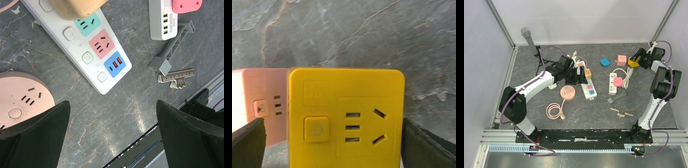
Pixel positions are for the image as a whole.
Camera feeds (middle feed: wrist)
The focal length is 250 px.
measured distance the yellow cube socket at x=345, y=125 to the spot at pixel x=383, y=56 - 75 mm.
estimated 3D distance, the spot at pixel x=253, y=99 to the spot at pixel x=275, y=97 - 21 mm.
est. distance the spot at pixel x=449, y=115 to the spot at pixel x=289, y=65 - 137 mm.
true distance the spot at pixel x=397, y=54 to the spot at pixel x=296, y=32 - 92 mm.
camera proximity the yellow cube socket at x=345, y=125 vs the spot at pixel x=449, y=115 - The yellow cube socket at x=345, y=125.
